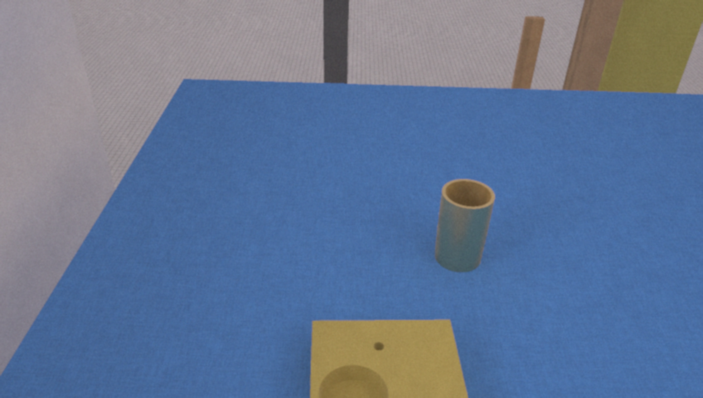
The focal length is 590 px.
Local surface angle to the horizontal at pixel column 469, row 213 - 90 deg
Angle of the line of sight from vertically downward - 55 deg
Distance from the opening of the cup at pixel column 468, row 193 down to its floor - 3 inches
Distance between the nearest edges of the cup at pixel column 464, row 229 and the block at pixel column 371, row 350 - 3 inches
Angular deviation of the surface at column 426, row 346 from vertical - 90 deg
